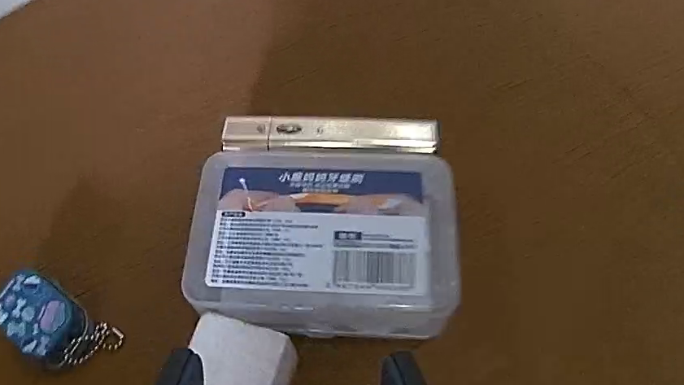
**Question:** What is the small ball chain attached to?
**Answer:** The blue patterned item

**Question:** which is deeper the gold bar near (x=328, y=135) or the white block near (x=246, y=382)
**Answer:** the gold bar

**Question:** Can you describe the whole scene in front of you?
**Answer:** A clear plastic case with a blue and white label sits on a brown surface, with a shiny gold-coloured bar just behind it. A white block is in front of the case, close to my gripper's dark fingertips. Off to the left is a small blue patterned item with a ball chain.

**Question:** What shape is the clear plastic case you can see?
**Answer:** It is a rectangular box with rounded corners.

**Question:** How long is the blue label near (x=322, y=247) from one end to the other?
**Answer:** Around 0.071 meters, longest side.

